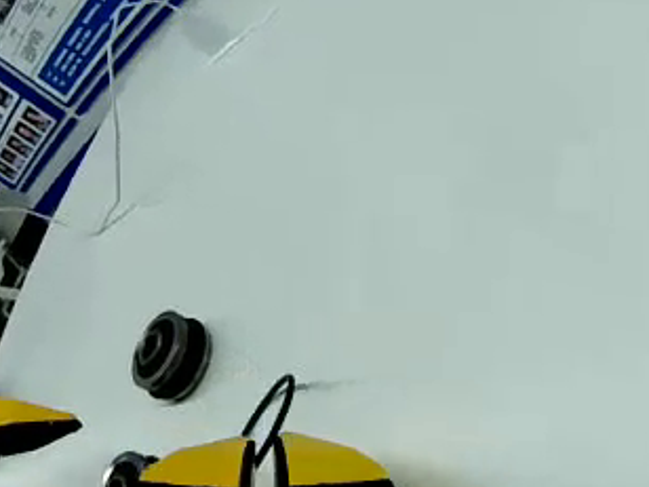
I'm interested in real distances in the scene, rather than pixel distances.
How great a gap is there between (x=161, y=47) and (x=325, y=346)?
1.044 metres

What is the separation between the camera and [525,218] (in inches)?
5.18

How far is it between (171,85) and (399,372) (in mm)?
589

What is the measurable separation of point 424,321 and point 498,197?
0.048 m

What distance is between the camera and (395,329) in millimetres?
145

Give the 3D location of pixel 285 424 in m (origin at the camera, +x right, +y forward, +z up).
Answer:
(-0.013, 0.152, -0.066)

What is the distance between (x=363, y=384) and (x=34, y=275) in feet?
2.265

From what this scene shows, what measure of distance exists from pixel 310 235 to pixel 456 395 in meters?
0.104

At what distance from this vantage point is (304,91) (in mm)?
282

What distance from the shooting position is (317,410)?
0.482 feet

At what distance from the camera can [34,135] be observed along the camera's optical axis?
2690mm

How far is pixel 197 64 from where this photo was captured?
0.553 meters

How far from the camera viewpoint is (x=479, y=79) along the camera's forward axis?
176 mm

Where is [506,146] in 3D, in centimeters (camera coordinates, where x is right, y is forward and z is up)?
(6.7, 14.9, 3.4)

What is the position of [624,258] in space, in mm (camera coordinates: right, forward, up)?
(83, 103, -5)

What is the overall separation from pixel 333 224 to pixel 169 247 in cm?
15.4

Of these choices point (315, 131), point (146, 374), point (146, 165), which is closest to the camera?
point (146, 374)

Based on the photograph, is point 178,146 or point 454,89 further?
point 178,146

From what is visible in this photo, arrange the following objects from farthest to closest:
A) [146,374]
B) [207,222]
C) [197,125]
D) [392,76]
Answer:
[197,125], [207,222], [392,76], [146,374]

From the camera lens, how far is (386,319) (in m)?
0.149

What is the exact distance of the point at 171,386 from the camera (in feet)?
0.620

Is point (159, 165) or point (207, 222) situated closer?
point (207, 222)
